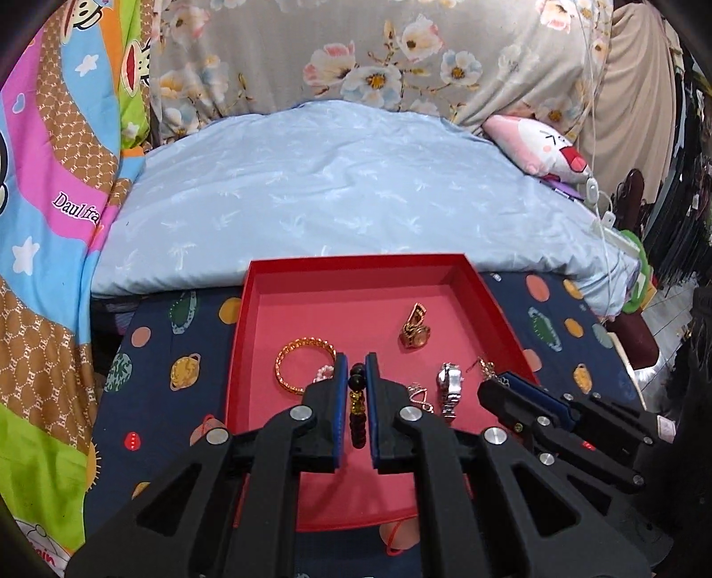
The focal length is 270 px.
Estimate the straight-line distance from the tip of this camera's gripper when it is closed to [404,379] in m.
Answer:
0.126

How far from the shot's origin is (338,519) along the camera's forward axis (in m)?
0.146

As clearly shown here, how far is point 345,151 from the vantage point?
576mm

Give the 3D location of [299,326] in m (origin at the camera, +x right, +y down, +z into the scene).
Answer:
(-0.057, 0.037, 0.271)

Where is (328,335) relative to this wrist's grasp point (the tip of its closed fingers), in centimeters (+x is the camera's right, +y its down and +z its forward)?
(-2.7, 1.1, 13.5)

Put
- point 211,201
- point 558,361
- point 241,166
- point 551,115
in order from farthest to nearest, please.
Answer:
point 551,115, point 241,166, point 211,201, point 558,361

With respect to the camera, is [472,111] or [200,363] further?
[472,111]

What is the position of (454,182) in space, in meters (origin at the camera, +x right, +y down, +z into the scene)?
(0.208, -0.226, 0.520)

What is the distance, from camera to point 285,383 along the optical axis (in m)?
0.219

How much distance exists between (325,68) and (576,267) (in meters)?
0.933

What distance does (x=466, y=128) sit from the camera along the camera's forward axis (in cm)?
88.3

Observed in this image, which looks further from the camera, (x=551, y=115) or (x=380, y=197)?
(x=551, y=115)

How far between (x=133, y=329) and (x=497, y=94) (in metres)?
1.241

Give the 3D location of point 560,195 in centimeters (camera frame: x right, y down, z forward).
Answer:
(65.4, -30.1, 65.9)

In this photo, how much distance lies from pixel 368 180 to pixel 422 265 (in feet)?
0.771

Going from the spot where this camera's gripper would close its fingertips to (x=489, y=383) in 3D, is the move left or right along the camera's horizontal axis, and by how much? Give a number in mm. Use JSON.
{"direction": "right", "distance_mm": 76}

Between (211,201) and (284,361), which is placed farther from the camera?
(211,201)

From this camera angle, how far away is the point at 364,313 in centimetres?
29.0

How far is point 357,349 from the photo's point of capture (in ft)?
0.845

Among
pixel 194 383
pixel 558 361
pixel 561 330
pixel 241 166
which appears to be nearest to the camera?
pixel 194 383

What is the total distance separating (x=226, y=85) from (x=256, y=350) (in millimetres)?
949

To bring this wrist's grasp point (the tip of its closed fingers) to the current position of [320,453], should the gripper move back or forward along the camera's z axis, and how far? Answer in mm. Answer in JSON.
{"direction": "back", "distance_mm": 64}

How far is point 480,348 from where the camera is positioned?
263mm

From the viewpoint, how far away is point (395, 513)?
5.94 inches

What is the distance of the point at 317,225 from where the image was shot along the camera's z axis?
0.343m

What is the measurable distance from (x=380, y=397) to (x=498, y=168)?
2.739 feet

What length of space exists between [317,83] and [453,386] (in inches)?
38.98
